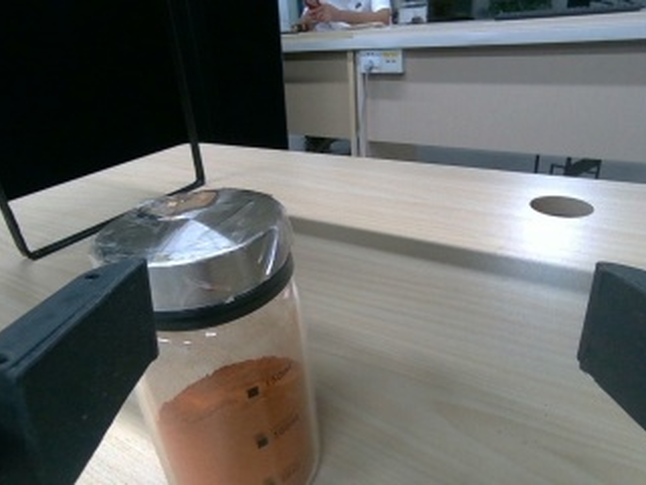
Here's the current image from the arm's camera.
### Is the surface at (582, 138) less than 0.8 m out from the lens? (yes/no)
no

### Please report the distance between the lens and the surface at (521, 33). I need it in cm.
It's about 139.8 cm away.

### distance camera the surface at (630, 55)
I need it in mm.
Roughly 1316 mm.

